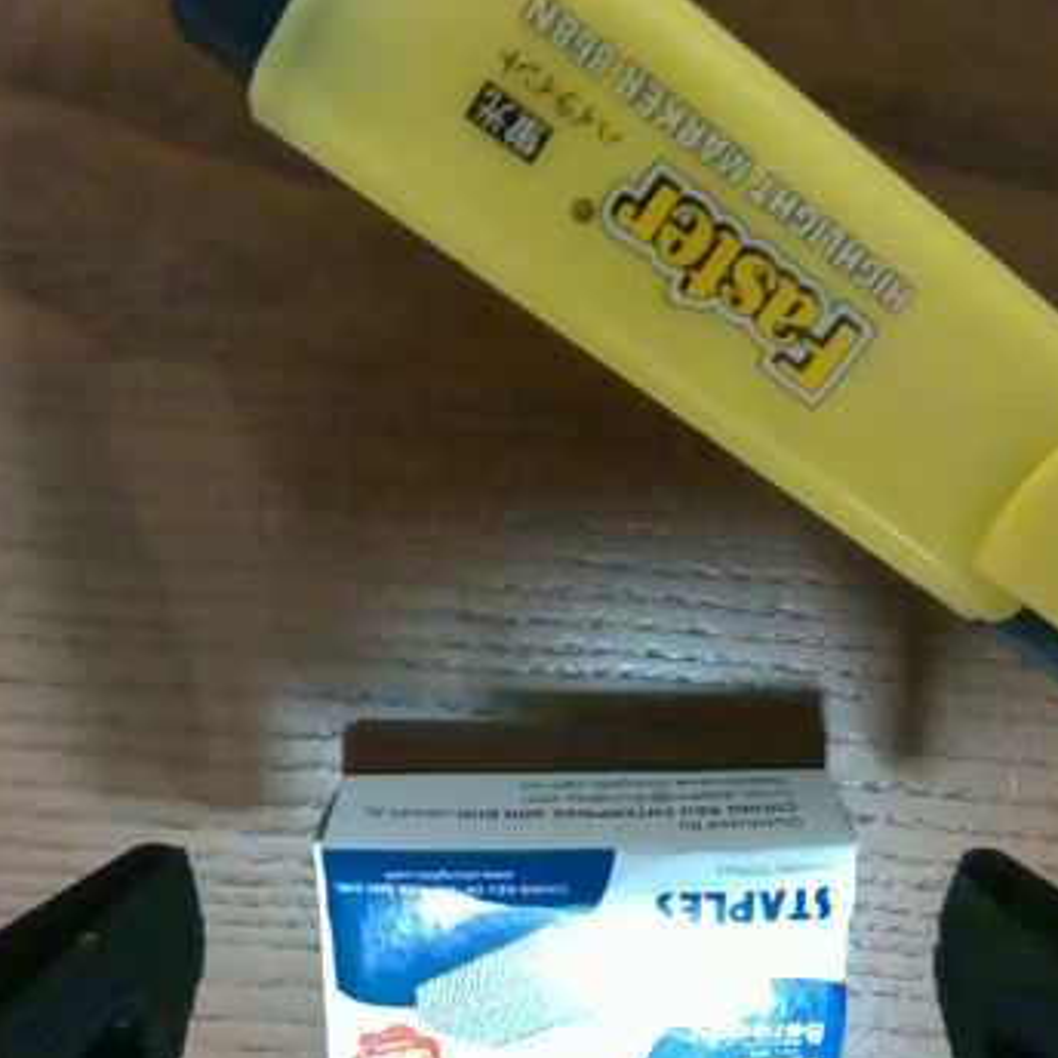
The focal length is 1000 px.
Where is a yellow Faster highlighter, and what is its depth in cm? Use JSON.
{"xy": [570, 130], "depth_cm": 7.3}
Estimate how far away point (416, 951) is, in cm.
9.6
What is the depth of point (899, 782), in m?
0.109
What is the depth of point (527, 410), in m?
0.094
